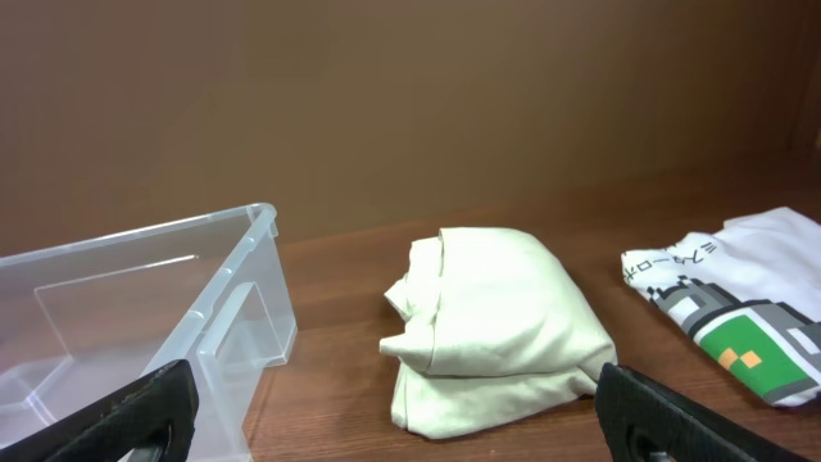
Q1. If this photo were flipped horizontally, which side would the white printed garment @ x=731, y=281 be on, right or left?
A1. left

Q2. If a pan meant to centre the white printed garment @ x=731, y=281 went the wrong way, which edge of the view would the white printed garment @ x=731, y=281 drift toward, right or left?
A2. right

